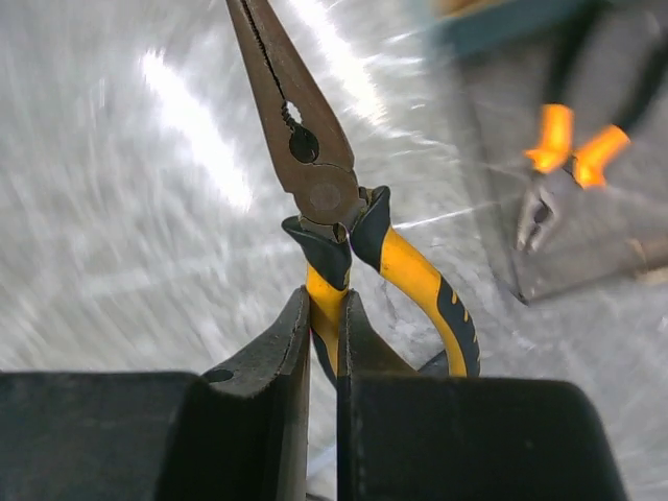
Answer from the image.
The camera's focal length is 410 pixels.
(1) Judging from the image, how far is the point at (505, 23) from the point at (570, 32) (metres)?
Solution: I get 0.037 m.
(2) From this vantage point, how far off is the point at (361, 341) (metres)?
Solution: About 0.094 m from the camera.
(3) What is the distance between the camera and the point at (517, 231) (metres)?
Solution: The depth is 0.259 m.
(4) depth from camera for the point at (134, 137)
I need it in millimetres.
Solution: Estimated at 283 mm.
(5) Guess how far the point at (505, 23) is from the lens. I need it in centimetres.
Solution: Around 24.3 cm.
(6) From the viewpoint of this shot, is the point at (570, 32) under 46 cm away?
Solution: yep
